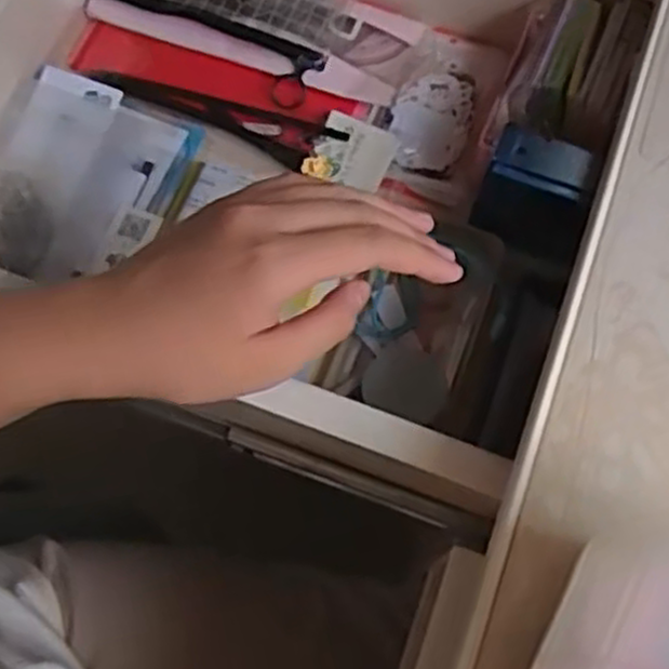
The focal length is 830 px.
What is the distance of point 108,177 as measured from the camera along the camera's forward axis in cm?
51.2

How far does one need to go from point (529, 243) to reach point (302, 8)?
0.221m

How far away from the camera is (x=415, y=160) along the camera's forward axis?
0.541 m

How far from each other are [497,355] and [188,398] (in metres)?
0.213

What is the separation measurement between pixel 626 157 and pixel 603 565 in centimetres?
21.3

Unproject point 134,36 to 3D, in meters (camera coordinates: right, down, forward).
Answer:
(-0.133, -0.200, 0.555)

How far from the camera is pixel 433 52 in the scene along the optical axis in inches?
22.47

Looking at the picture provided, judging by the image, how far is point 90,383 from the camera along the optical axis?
0.335 m

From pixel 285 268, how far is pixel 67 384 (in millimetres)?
104

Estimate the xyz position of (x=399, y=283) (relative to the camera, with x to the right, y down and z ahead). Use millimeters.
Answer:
(41, -32, 508)

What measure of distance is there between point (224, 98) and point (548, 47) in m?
0.210

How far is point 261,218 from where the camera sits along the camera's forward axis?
0.316 m

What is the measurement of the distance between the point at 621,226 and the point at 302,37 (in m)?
0.269

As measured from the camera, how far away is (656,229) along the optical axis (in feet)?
1.283

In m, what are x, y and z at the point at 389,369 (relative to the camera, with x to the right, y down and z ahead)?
(0.033, 0.020, 0.484)

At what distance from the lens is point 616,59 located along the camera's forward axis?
48.1 cm

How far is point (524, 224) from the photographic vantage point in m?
0.511

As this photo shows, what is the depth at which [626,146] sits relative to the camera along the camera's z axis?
0.405m
